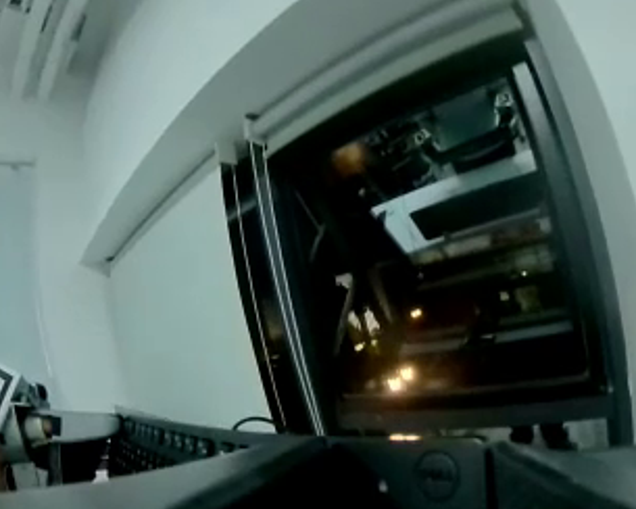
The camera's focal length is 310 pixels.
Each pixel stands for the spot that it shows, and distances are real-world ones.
Q: dist the point at (174, 301) to the point at (461, 418)?
A: about 103.2 centimeters
Q: dist the point at (188, 138) to the point at (240, 82)?
A: about 26.7 centimeters
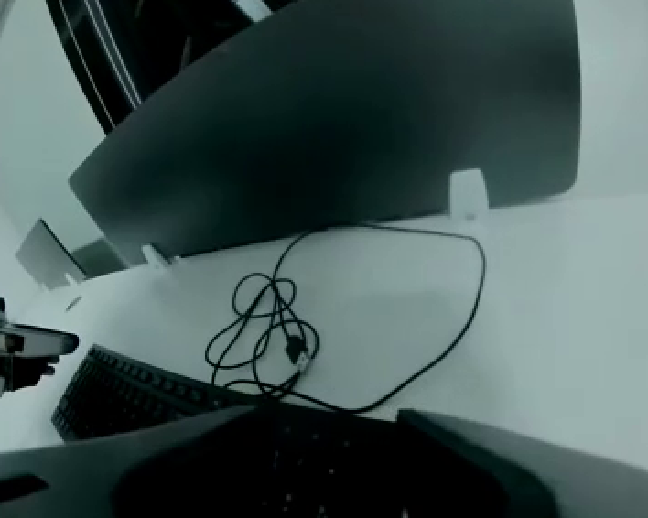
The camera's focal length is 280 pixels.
Q: dist the point at (528, 354) to the point at (418, 233)?
A: about 17.7 centimeters
Q: dist the point at (85, 238) to the point at (301, 259)?
A: about 112.4 centimeters
